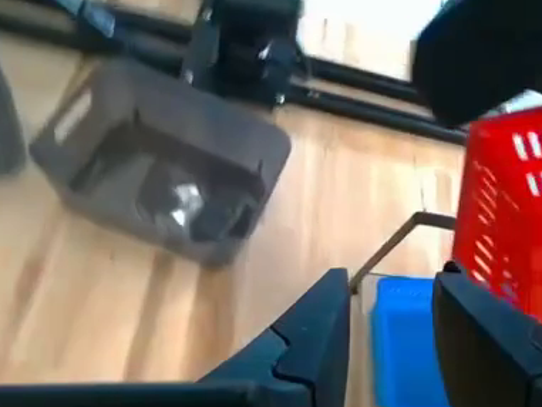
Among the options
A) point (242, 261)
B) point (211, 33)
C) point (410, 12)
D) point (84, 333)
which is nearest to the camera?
point (84, 333)

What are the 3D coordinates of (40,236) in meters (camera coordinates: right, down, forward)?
(-0.207, 0.031, 0.461)

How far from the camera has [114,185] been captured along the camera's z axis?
0.498 metres

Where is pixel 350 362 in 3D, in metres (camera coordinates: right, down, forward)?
(0.080, 0.158, 0.452)

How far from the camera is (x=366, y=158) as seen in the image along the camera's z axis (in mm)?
573

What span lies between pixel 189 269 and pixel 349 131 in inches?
10.47

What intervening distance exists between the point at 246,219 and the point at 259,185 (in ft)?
0.149

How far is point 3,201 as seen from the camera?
471mm

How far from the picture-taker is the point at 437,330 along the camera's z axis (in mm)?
93

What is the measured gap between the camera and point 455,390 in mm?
83

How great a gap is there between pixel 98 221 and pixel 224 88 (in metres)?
0.210

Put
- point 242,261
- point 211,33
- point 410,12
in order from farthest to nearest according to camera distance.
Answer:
point 410,12 > point 211,33 > point 242,261

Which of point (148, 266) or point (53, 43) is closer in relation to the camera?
point (148, 266)

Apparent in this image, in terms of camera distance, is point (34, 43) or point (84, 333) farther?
point (34, 43)

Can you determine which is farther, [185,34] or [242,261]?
[185,34]

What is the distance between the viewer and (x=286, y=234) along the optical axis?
506 mm

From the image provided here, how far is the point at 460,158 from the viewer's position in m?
0.602

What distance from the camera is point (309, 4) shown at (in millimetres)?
680

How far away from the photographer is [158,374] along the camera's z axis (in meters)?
0.421

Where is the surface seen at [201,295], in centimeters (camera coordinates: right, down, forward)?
(-6.4, 8.8, 46.0)

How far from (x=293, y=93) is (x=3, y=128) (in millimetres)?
308

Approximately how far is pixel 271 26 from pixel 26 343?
0.373 m

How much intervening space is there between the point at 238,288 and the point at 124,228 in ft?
0.408
